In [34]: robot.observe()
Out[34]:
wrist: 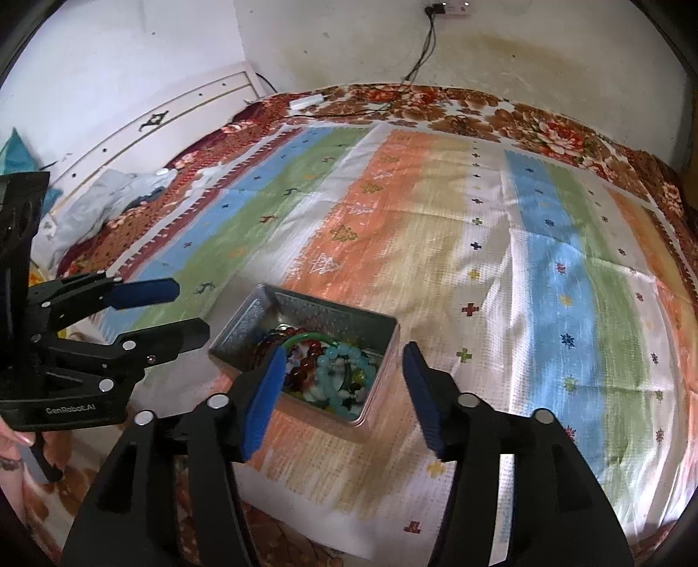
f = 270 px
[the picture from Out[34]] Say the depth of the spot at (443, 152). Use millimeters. 550 millimeters
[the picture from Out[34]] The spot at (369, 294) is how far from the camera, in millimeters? 311 millimeters
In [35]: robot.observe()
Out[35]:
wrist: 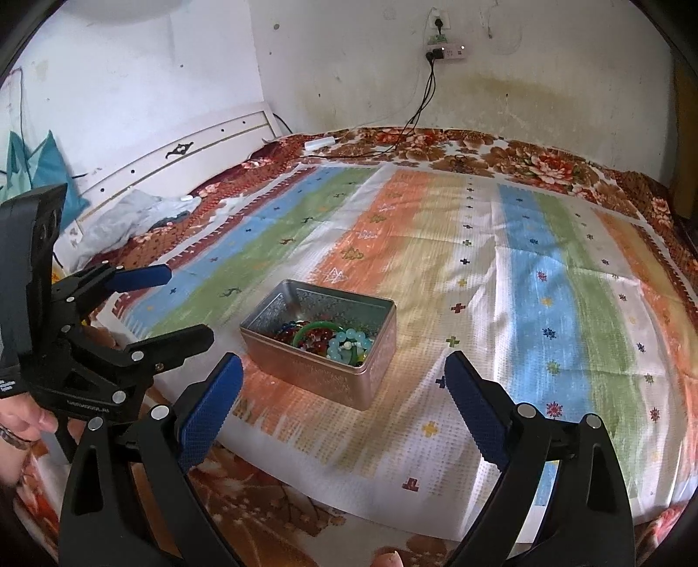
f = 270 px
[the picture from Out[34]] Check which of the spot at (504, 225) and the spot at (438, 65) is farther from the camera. the spot at (438, 65)
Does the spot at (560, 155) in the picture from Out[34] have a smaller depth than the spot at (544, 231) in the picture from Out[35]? no
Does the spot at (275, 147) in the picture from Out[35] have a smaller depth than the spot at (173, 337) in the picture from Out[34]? no
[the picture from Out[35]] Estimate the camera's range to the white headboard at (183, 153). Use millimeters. 876 millimeters
